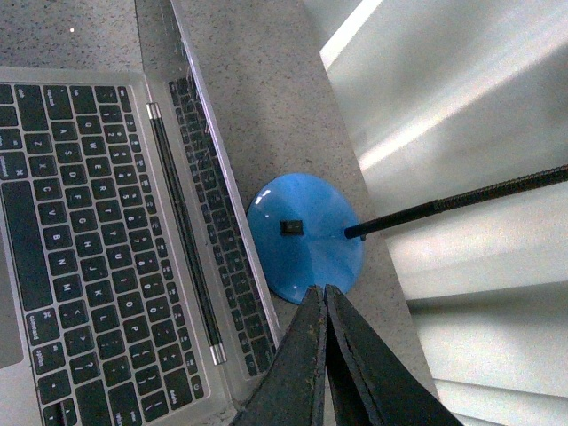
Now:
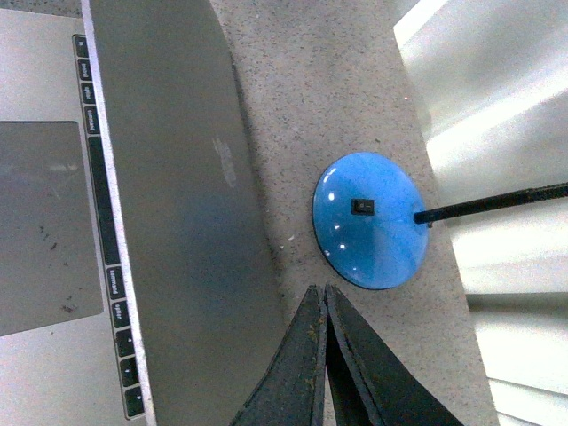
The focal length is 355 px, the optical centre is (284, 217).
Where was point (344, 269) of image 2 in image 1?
[282, 290]
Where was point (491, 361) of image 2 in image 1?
[434, 363]
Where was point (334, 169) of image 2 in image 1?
[263, 192]
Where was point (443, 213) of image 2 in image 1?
[370, 227]
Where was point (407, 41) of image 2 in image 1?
[332, 63]
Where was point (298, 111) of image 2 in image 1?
[226, 139]
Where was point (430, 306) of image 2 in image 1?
[372, 316]
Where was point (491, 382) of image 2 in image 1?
[436, 382]
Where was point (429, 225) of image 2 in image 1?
[363, 238]
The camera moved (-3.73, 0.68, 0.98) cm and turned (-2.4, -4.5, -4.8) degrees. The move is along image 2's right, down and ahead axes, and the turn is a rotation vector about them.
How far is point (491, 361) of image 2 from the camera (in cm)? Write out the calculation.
Same point in image 1: (434, 363)
Lens distortion: small
With the camera's turn undone = (434, 363) rotated by (2.4, 4.5, 4.8) degrees = (452, 364)
Disparity in x = 452 − 491 = -39 px
Pixels from centre = 452 − 284 = 168 px
Depth = (focal length × move right − pixels from centre × move ahead) ÷ disparity = (355 × (-3.73) − 168 × 0.98) ÷ (-39) = (-1324.15 − 164.64) ÷ (-39) = -1488.79 ÷ (-39) = 38.2 cm
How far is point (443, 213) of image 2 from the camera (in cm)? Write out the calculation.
Same point in image 1: (370, 227)
Lens distortion: small
With the camera's turn undone = (370, 227) rotated by (2.4, 4.5, 4.8) degrees = (400, 221)
Disparity in x = 400 − 443 = -43 px
Pixels from centre = 400 − 284 = 116 px
Depth = (focal length × move right − pixels from centre × move ahead) ÷ disparity = (355 × (-3.73) − 116 × 0.98) ÷ (-43) = (-1324.15 − 113.68) ÷ (-43) = -1437.83 ÷ (-43) = 33.4 cm
